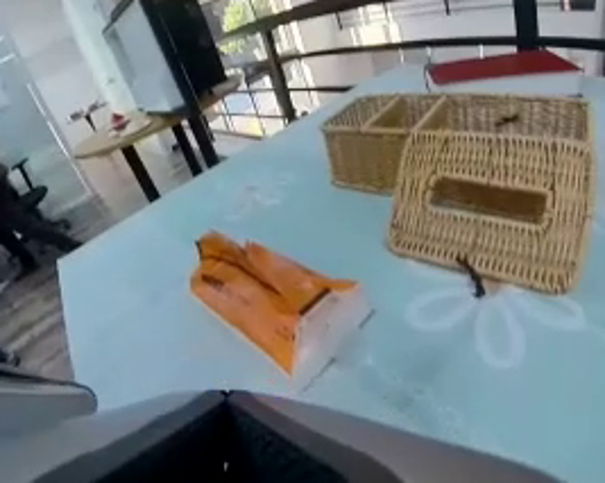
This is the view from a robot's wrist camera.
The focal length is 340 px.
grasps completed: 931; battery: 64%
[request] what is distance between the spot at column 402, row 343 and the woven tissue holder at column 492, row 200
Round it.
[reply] Around 0.15 m, point to point.
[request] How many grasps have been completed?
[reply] 931 grasps have been completed.
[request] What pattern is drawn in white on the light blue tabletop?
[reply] Flowers are drawn on it in white.
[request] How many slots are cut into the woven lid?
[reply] There is one slot in the lid.
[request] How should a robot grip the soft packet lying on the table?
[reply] Gently, across its narrow sides
